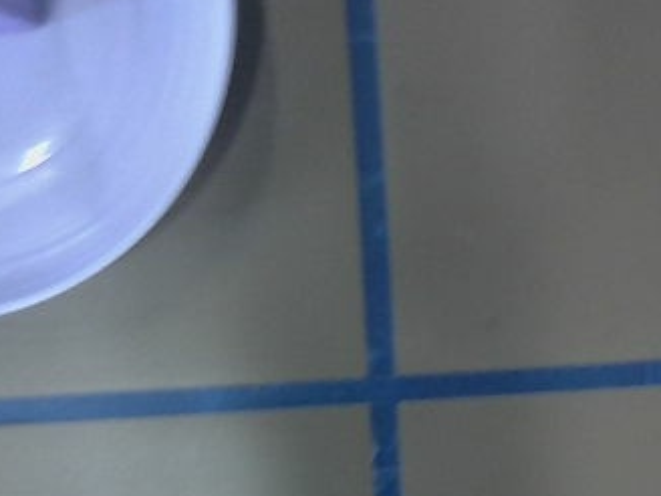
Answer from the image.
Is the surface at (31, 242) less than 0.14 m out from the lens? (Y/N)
N
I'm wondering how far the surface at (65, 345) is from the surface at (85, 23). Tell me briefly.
Approximately 0.107 m.
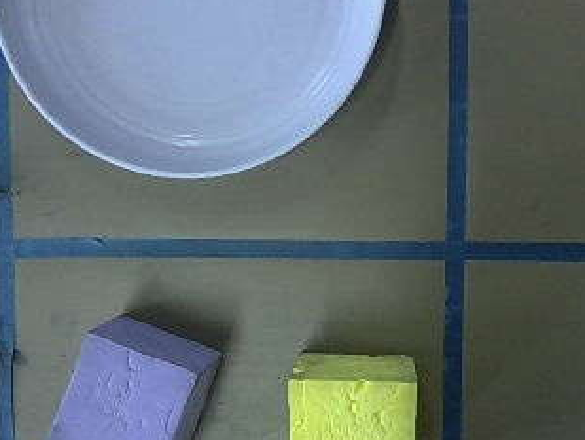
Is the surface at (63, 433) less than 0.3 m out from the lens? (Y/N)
N
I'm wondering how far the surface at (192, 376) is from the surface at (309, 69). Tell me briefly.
Approximately 0.165 m.
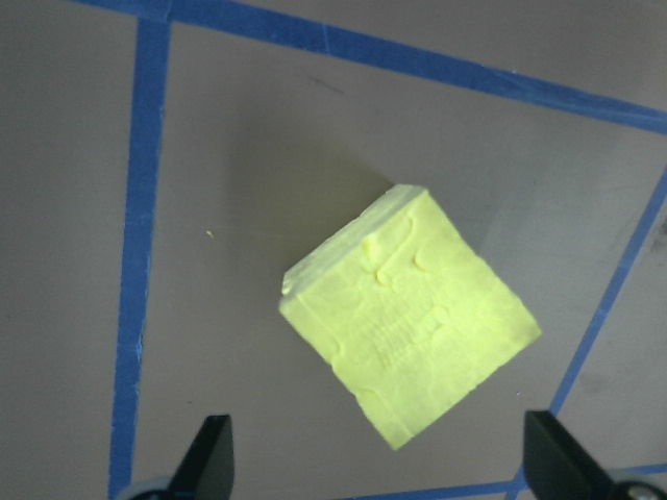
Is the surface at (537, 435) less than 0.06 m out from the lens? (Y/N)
N
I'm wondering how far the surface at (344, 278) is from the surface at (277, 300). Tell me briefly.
Approximately 0.063 m.
